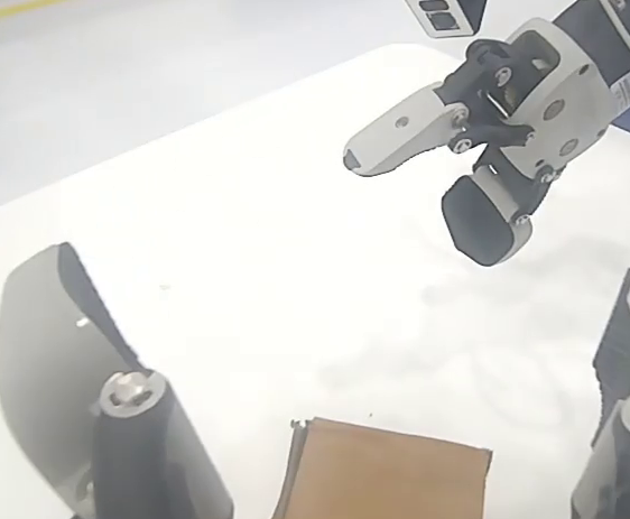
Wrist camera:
Depth to the spot at pixel 358,159, please.
Around 0.230 metres.

please estimate depth for the spot at pixel 214,420
Roughly 0.339 metres.

Which object has the greater depth, the spot at pixel 497,137 or the spot at pixel 227,21?
The more distant is the spot at pixel 227,21.

